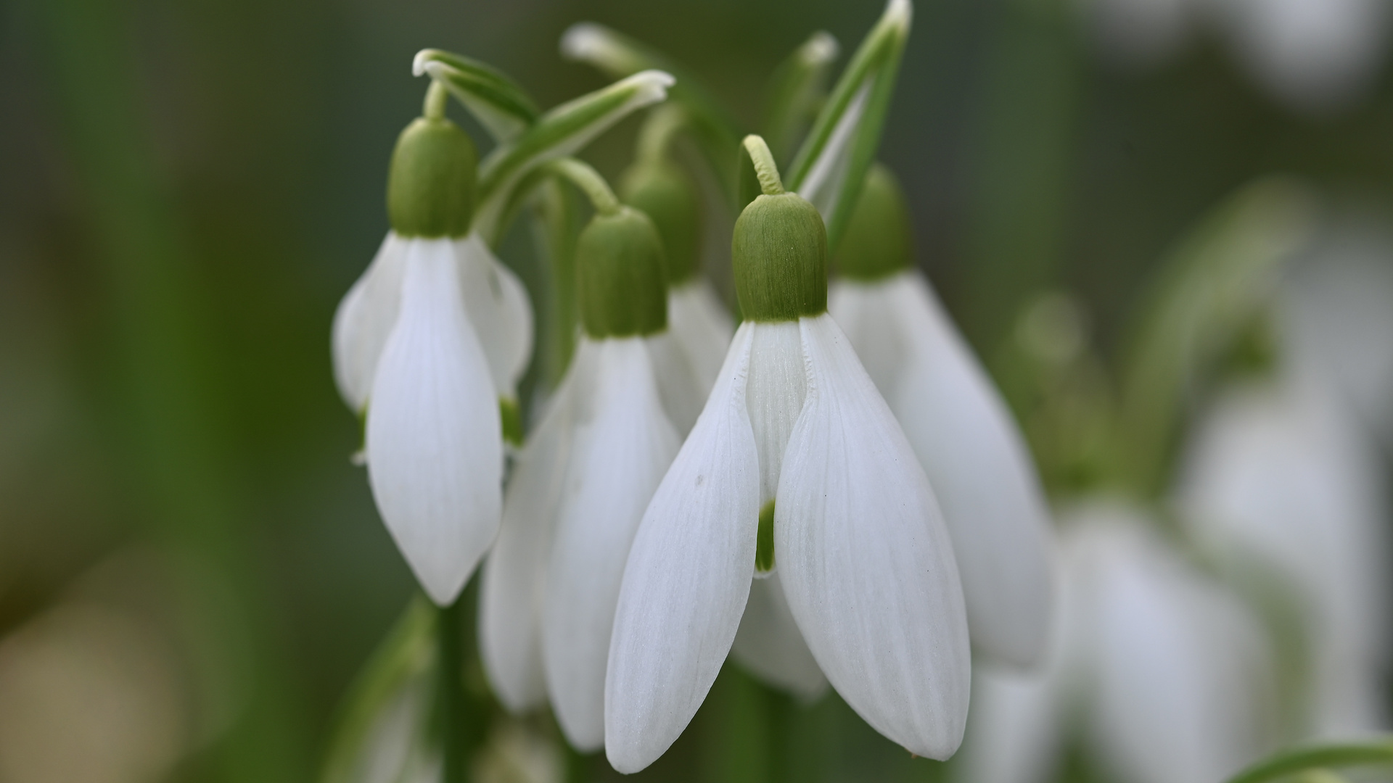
Range to the snowdrop flower at (789, 521)? (in centimetres) Reply in plain English. Answer: 9.9 centimeters from the camera.
Range to the green flower cap at (778, 249)? (in centimetres) Reply in plain English. Answer: 10.1 centimeters from the camera.
Range to the white petal at (684, 578)? (in centimetres) Reply in plain English. Answer: 9.8 centimeters from the camera.
